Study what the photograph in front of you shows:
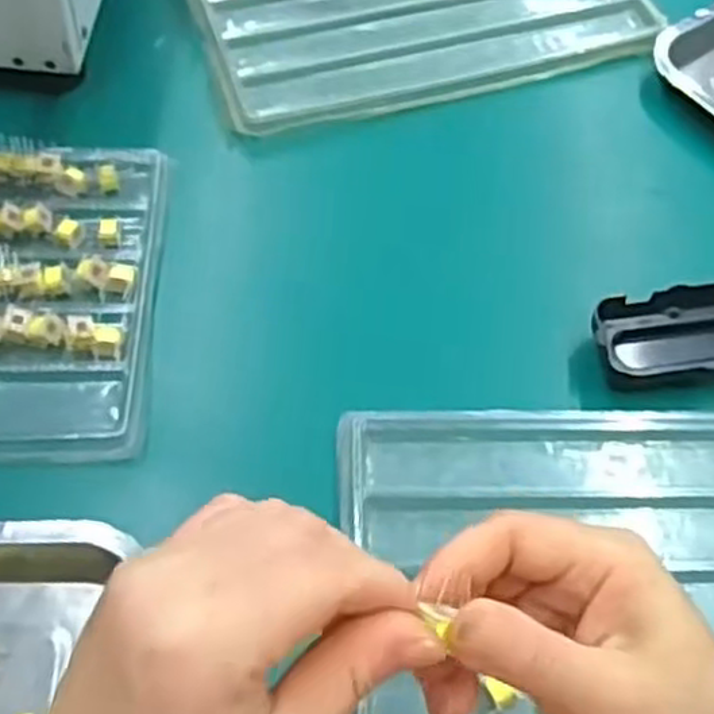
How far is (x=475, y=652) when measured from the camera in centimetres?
25.0

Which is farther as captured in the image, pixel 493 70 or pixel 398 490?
pixel 493 70

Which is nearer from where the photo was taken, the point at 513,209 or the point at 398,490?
the point at 398,490

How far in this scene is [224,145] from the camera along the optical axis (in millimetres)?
580

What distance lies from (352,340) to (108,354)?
0.200 m

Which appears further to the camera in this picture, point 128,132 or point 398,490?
point 128,132

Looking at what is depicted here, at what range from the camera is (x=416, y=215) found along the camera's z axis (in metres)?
0.628

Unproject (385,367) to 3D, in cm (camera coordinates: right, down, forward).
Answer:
(2.0, 0.7, 64.7)

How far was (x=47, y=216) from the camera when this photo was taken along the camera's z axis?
0.523 metres

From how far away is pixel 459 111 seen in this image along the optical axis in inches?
24.17

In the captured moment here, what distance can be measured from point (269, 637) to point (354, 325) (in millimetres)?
429

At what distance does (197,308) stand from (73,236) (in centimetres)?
9.6

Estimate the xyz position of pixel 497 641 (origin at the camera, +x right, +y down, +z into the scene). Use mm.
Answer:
(39, 78, 251)

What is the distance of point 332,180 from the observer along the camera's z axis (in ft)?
1.983

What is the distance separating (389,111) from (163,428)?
25.7 centimetres

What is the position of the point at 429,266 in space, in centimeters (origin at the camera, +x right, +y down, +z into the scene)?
(5.2, -6.5, 64.0)

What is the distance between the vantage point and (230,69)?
58.9 centimetres

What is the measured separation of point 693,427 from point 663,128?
233mm

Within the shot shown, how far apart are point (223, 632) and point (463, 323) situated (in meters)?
0.458

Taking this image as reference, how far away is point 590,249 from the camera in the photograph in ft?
2.082

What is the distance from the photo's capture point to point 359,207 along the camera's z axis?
2.022ft
